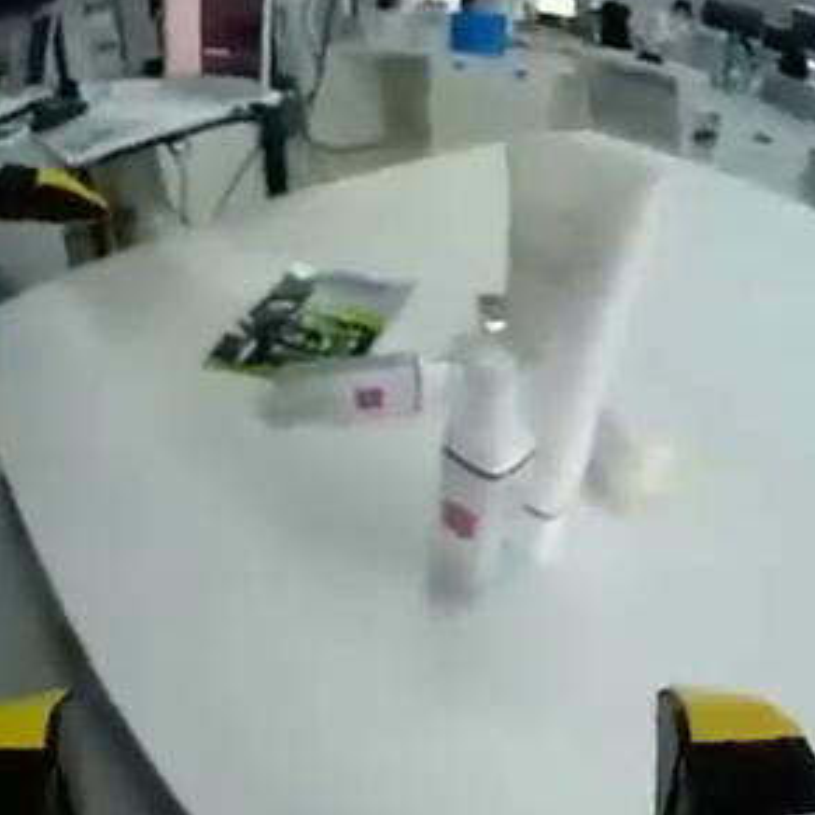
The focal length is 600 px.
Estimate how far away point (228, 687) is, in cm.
23.1
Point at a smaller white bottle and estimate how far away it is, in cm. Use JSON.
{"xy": [485, 452], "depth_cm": 20.2}
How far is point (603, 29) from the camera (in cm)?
383.6
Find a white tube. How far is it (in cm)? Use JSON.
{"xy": [581, 186], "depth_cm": 17.2}
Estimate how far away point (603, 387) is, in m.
0.214
